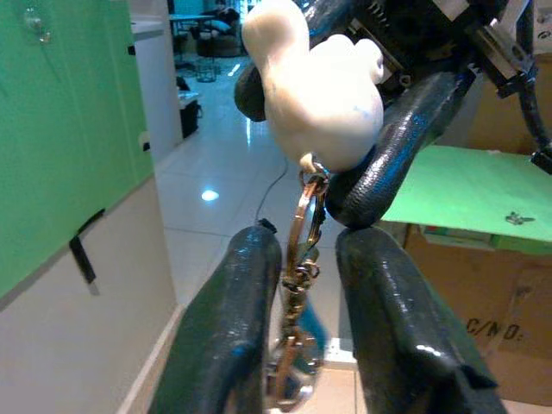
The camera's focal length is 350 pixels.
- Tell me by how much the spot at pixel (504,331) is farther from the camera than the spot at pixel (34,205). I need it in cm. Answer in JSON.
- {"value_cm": 33}
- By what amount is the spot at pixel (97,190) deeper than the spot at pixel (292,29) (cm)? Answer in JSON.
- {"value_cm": 56}
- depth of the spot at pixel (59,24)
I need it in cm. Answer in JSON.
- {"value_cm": 51}
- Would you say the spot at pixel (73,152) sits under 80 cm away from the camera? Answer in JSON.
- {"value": true}
